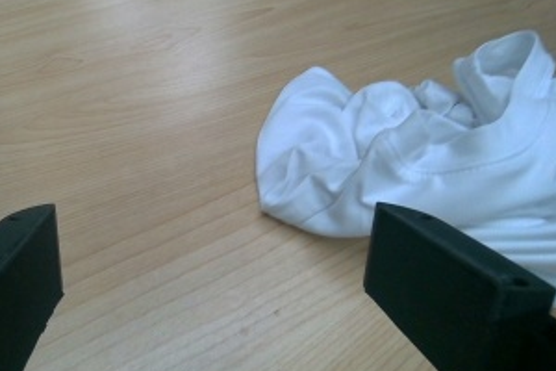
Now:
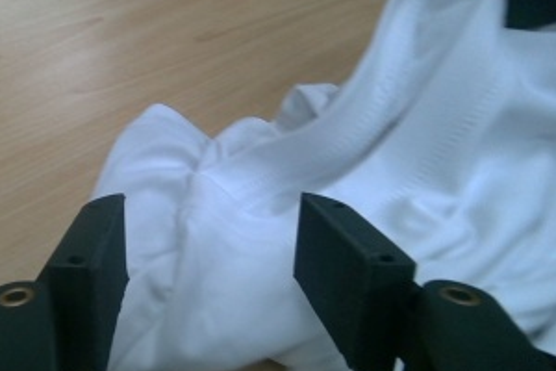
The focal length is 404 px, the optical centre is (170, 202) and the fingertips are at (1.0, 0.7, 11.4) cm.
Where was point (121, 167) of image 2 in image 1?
[289, 102]
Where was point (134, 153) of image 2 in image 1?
[298, 94]
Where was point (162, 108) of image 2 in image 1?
[319, 70]
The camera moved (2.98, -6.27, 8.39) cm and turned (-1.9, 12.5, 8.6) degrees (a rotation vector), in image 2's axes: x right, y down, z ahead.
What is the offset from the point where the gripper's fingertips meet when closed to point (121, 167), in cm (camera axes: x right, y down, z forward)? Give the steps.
Same point in image 1: (289, 102)
Lens distortion: small
With the camera's turn undone = (289, 102) rotated by (1.9, -12.5, -8.6) degrees = (182, 82)
Shift in y = 82 − 167 = -85 px
Pixels from centre = 82 − 202 = -120 px
Depth = (focal length × move down − pixels from centre × move ahead) / shift = (404 × (-6.27) − (-120) × 8.39) / (-85) = (-2533.08 − (-1006.8)) / (-85) = -1526.28 / (-85) = 18.0 cm
Right of the camera = (x − centre x) × depth / focal length = (121 − 170) × 18.0 / 404 = -2.2 cm
Down from the camera = (y − centre y) × depth / focal length = (167 − 202) × 18.0 / 404 = -1.6 cm
From the fingertips = (right, down, depth) − fingertips = (-2.2, -1.6, 18.0) − (1.0, 0.7, 11.4) = (-3.2, -2.3, 6.6) cm
Between the fingers? no
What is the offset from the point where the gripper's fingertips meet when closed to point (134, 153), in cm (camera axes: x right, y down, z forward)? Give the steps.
Same point in image 1: (298, 94)
Lens distortion: small
With the camera's turn undone = (298, 94) rotated by (1.9, -12.5, -8.6) degrees = (189, 73)
Shift in y = 73 − 153 = -80 px
Pixels from centre = 73 − 202 = -129 px
Depth = (focal length × move down − pixels from centre × move ahead) / shift = (404 × (-6.27) − (-129) × 8.39) / (-80) = (-2533.08 − (-1082.31)) / (-80) = -1450.77 / (-80) = 18.1 cm
Right of the camera = (x − centre x) × depth / focal length = (134 − 170) × 18.1 / 404 = -1.6 cm
Down from the camera = (y − centre y) × depth / focal length = (153 − 202) × 18.1 / 404 = -2.2 cm
From the fingertips = (right, down, depth) − fingertips = (-1.6, -2.2, 18.1) − (1.0, 0.7, 11.4) = (-2.6, -2.9, 6.7) cm
Between the fingers? no
